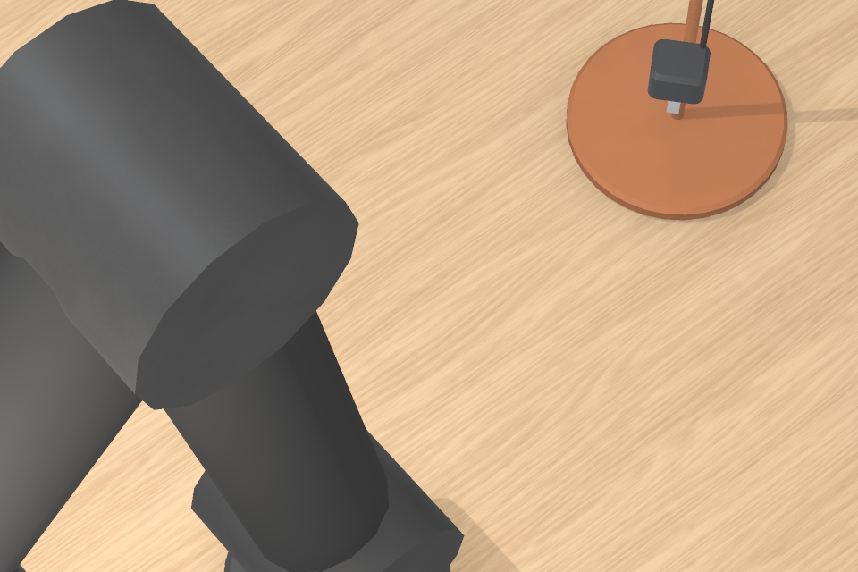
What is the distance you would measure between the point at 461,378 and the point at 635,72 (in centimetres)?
25.2

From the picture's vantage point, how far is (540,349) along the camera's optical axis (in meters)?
1.45

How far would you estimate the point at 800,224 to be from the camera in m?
1.49

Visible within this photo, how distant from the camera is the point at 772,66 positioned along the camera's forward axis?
154.0 centimetres

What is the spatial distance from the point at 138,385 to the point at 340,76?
76.3 cm

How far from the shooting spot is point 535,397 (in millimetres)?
1436

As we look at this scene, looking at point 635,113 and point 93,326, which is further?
point 635,113

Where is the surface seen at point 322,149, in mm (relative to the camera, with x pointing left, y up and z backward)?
(73, 93, -1518)

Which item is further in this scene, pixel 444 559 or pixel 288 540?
pixel 444 559

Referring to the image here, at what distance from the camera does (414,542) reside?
120.4 cm

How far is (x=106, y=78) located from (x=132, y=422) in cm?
65.4

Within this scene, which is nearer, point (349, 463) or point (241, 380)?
point (241, 380)

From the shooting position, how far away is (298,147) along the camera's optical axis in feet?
4.98

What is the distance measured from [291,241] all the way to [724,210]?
724 millimetres

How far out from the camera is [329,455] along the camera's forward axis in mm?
1057

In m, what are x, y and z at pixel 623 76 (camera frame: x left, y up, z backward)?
(-0.133, 0.144, -1.523)

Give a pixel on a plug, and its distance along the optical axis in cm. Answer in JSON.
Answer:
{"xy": [678, 72], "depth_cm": 109.1}

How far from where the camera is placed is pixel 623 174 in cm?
149.0
